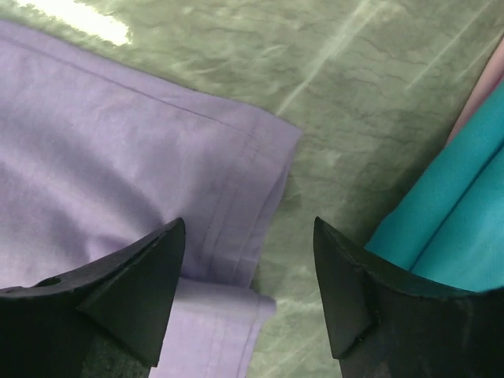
| required lateral move for the lavender fabric @ 114,151 | left |
| the lavender fabric @ 114,151 distance from lens (inches) | 5.2 |
